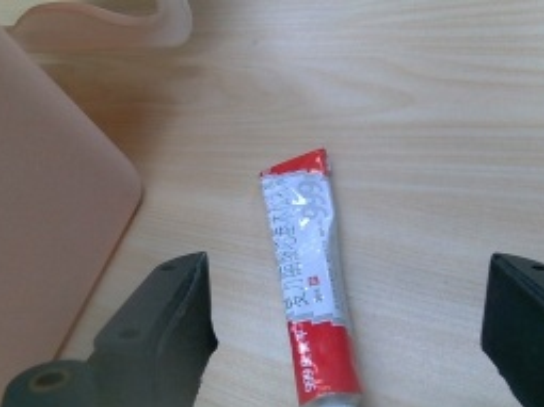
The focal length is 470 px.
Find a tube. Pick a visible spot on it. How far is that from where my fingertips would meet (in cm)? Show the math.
Where the fingertips would meet: at (343, 282), depth: about 11.2 cm
Tube: at (295, 180), depth: about 20.2 cm
Ahead = object depth - fingertip depth = 20.2 - 11.2 = 9.0 cm
Right of the fingertips: about -1.4 cm
Down from the fingertips: about -3.9 cm
Straight-line distance = sqrt(ahead^2 + right^2 + down^2) = sqrt(9.0^2 + (-1.4)^2 + (-3.9)^2) = 9.9 cm
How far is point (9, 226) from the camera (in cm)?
17.9
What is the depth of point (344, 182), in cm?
20.7
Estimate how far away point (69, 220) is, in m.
0.203
